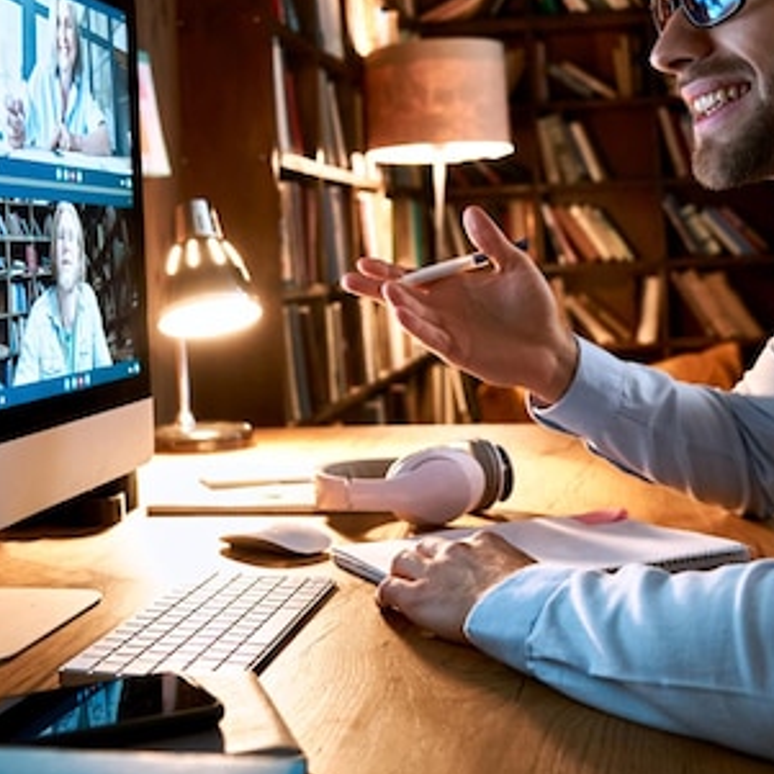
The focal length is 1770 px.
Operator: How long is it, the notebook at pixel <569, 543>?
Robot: 0.265 m
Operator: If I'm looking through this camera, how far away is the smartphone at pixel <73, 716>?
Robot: 0.811 m
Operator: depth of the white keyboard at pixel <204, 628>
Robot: 0.978 m
